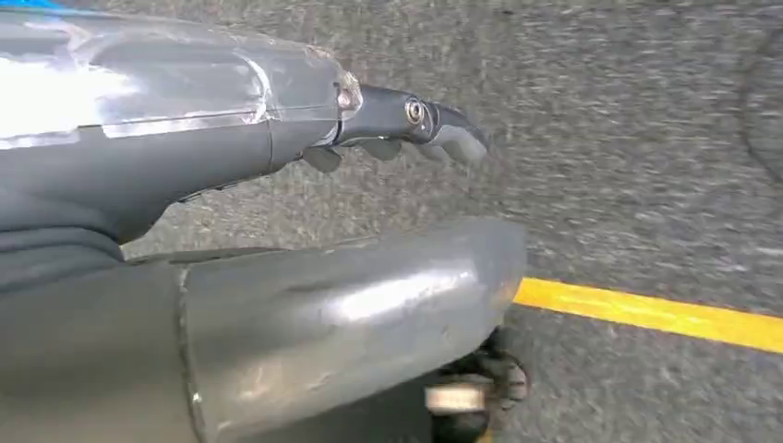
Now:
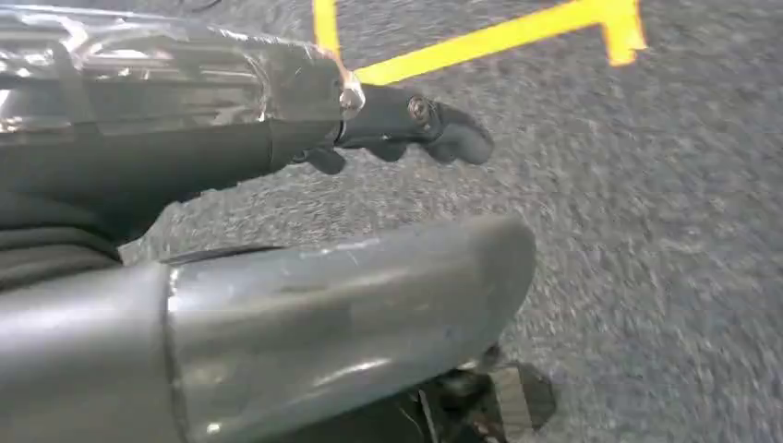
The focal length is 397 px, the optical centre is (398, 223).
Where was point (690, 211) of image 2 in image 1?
[713, 246]
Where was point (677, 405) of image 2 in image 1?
[637, 420]
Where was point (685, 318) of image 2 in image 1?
[672, 346]
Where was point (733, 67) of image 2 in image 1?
out of view
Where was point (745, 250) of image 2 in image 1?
[756, 298]
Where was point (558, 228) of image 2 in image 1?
[575, 229]
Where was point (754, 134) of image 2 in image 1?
out of view
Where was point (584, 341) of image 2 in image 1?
[568, 342]
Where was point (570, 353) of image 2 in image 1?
[551, 350]
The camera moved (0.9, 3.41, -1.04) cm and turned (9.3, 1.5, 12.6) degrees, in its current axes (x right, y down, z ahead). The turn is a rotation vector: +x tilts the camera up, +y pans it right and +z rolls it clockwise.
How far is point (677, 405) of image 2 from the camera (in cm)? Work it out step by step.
Same point in image 1: (637, 420)
Lens distortion: small
Without the rotation = (637, 420) rotated by (-9.3, -1.5, -12.6) degrees = (690, 440)
Parallax in y = 440 - 405 = 35 px
Pixels from centre = 440 - 223 = 217 px
Depth = (focal length * move down - pixels from centre * move ahead) / parallax = (397 * 3.41 - 217 * (-1.04)) / 35 = (1353.77 - (-225.68)) / 35 = 1579.45 / 35 = 45.1 cm
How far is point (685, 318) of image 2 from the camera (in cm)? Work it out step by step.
Same point in image 1: (672, 346)
Lens distortion: small
Without the rotation = (672, 346) rotated by (-9.3, -1.5, -12.6) degrees = (699, 351)
Parallax in y = 351 - 318 = 33 px
Pixels from centre = 351 - 223 = 128 px
Depth = (focal length * move down - pixels from centre * move ahead) / parallax = (397 * 3.41 - 128 * (-1.04)) / 33 = (1353.77 - (-133.12)) / 33 = 1486.89 / 33 = 45.1 cm
